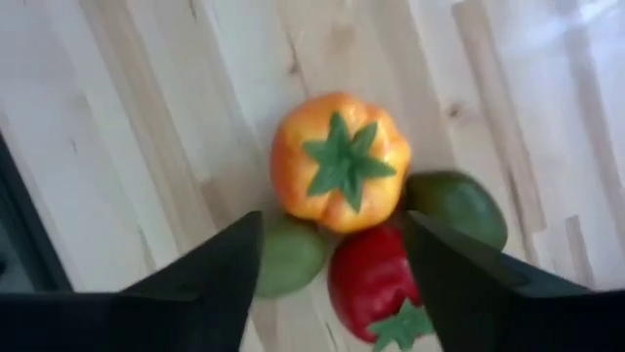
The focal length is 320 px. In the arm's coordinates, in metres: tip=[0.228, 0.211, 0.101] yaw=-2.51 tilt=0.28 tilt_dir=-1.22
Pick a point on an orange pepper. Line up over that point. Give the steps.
Orange pepper: at (340, 160)
Going straight down, the gripper lands at: (323, 200)
Error right in the picture ~ 0.008 m
Error up in the picture ~ 0.020 m
Picture right, in the arm's axes = (cos(yaw), sin(yaw)) = (cos(-2.51), sin(-2.51)) = (-0.807, -0.590)
Picture up, in the arm's axes = (-sin(yaw), cos(yaw)) = (0.590, -0.807)
Move = error right * picture right + error up * picture up = 0.008 * (-0.807, -0.590) + 0.020 * (0.590, -0.807) = (0.005, -0.021) m
Target = tip + move = (0.228, 0.211) + (0.005, -0.021) = (0.233, 0.190) m
Distance to move = sqrt(0.005**2 + (-0.021)**2) = 0.022 m
Lined up before moving (within 0.02 m)? 0.022 >= 0.02, so no
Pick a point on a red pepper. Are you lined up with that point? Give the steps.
Red pepper: at (372, 284)
Going straight down, the gripper lands at: (323, 200)
Error right in the picture ~ 0.027 m
Error up in the picture ~ -0.047 m
Picture right, in the arm's axes = (cos(yaw), sin(yaw)) = (cos(-2.51), sin(-2.51)) = (-0.807, -0.590)
Picture up, in the arm's axes = (-sin(yaw), cos(yaw)) = (0.590, -0.807)
Move = error right * picture right + error up * picture up = 0.027 * (-0.807, -0.590) + (-0.047) * (0.590, -0.807) = (-0.050, 0.022) m
Target = tip + move = (0.228, 0.211) + (-0.050, 0.022) = (0.178, 0.233) m
Distance to move = sqrt((-0.050)**2 + 0.022**2) = 0.055 m
Lined up (within 0.02 m)? 0.055 >= 0.02, so no
